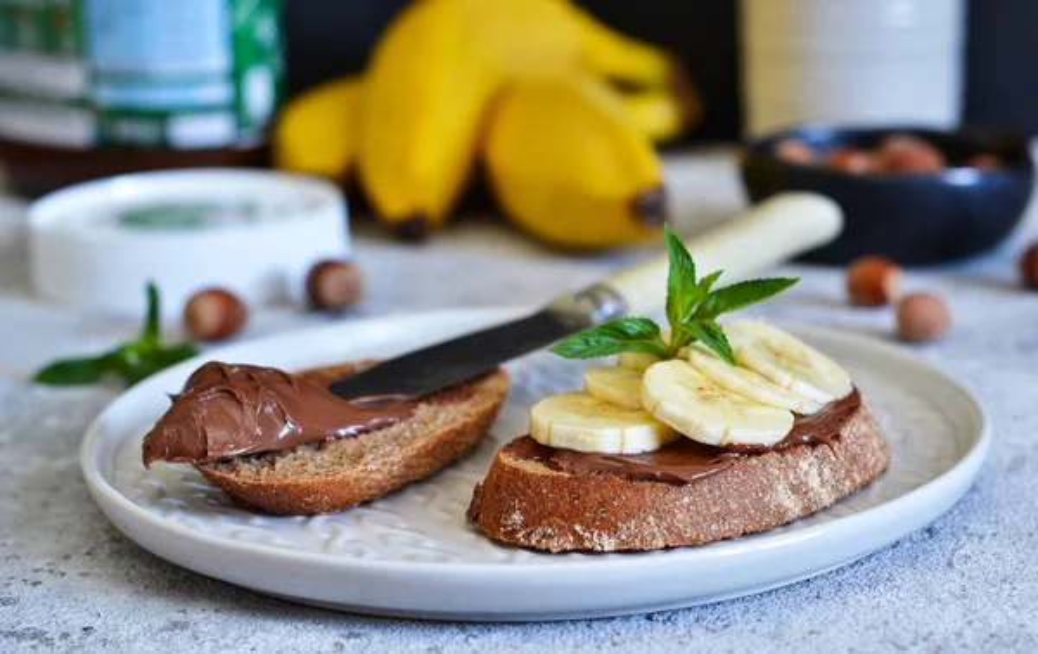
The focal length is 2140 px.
Question: Can you estimate how wide the toast slice with banana at pixel x=684, y=433 actually is? In centimetres, please.
Answer: About 9.9 cm

Question: So how long's the jar lid at pixel x=185, y=236? In centimetres, please.
Answer: About 12.0 cm

Question: Of the white ceramic dish and the butter knife, which lies nearer to the camera?
Answer: The white ceramic dish

Question: Estimate how far the toast slice with banana at pixel x=684, y=433 lies from the white ceramic dish at pixel x=462, y=559 in the physical scene. In centimetres, please.
Answer: About 6.2 cm

Question: How far is the jar lid at pixel x=185, y=236 from where the picture was taken? In centimetres, please.
Answer: About 79.0 cm

Question: Guess how far the toast slice with banana at pixel x=684, y=433 is from the lens. In centimetres, please.
Answer: About 52.3 cm

